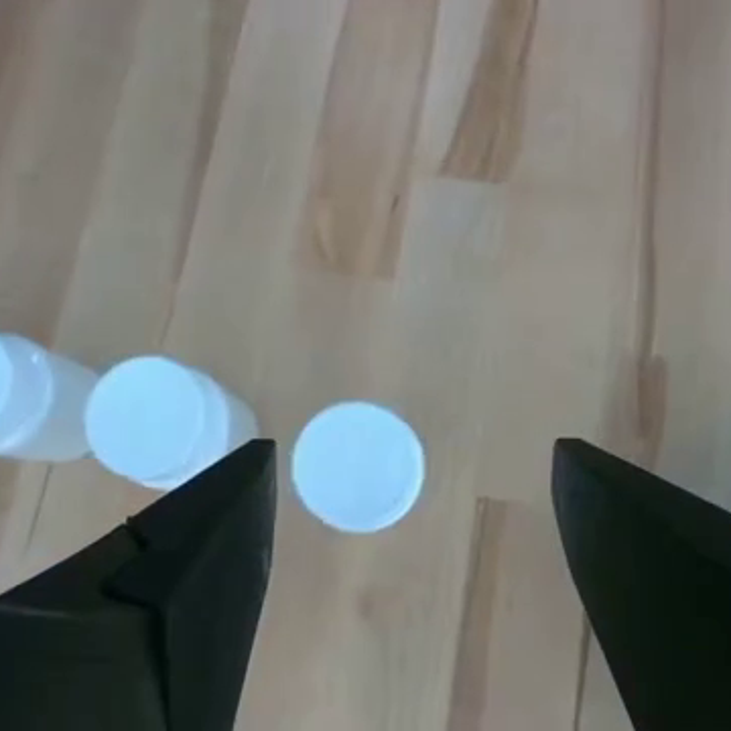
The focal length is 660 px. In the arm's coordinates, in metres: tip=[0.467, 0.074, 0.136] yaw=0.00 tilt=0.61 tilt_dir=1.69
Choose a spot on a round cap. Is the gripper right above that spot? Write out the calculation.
Round cap: at (360, 455)
Going straight down, the gripper lands at: (429, 504)
Offset right in the image ≈ -0.020 m
Offset up in the image ≈ 0.011 m
Image right, in the arm's axes = (cos(yaw), sin(yaw)) = (cos(0.00), sin(0.00)) = (1.000, 0.000)
Image up, in the arm's axes = (-sin(yaw), cos(yaw)) = (0.000, 1.000)
Move = offset right × image right + offset up × image up = -0.020 × (1.000, 0.000) + 0.011 × (0.000, 1.000) = (-0.020, 0.011) m
New position = tip + move = (0.467, 0.074) + (-0.020, 0.011) = (0.447, 0.085) m
Length of the move = √((-0.020)² + 0.011²) = 0.023 m
Lined up (within 0.02 m)? 0.023 ≥ 0.02, so no
